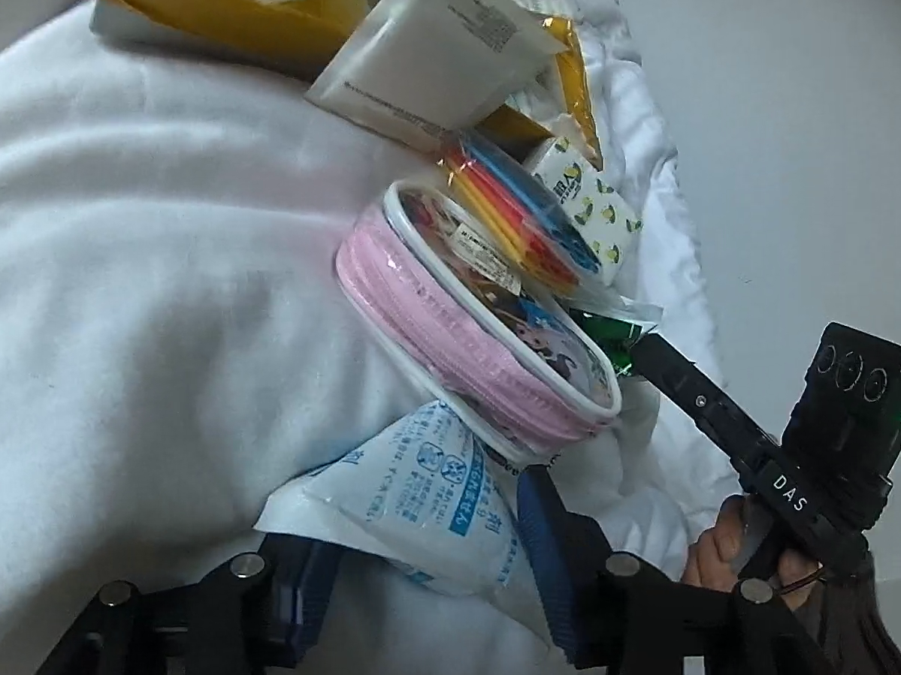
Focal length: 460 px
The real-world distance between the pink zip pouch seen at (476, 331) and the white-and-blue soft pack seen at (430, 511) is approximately 4.6 cm.
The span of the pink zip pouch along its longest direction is 9.1 cm.
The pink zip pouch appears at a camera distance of 11.7 cm.
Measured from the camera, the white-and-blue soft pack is 10.1 cm away.
